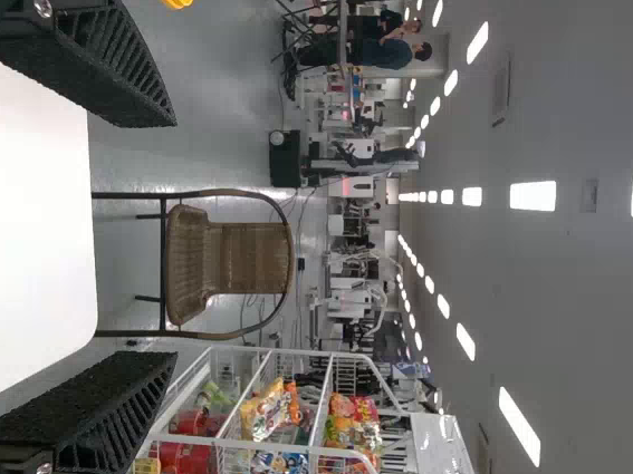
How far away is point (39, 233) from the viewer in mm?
541

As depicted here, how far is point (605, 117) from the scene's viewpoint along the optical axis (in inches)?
120.06

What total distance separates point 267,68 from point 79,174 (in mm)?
4143

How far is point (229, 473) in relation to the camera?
4.383ft

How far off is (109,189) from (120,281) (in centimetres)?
40.3

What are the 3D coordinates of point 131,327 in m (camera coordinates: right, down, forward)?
(-0.844, 0.414, 2.029)

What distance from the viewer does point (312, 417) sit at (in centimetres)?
187.6

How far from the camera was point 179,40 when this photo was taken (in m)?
2.484

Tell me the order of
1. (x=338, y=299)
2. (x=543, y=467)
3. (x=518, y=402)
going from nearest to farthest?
(x=543, y=467) → (x=518, y=402) → (x=338, y=299)

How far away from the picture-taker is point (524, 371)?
4518 mm

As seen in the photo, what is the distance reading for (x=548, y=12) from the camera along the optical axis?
4.015 metres

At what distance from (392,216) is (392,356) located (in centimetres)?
314.8

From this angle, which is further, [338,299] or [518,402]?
[338,299]

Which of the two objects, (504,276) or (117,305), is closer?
(117,305)

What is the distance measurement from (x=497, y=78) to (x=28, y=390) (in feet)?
18.784

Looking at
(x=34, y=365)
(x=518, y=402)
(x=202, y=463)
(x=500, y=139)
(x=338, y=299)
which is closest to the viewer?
(x=34, y=365)

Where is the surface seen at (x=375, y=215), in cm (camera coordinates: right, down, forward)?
(120.6, -43.3, 893.8)

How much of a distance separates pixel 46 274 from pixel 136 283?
5.248 ft

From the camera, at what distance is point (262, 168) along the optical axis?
4.323 m

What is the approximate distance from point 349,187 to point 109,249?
6540 mm

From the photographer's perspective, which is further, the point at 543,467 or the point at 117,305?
the point at 543,467

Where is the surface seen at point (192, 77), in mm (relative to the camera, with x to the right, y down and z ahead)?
(-741, -960, 2656)

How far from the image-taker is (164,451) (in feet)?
4.735
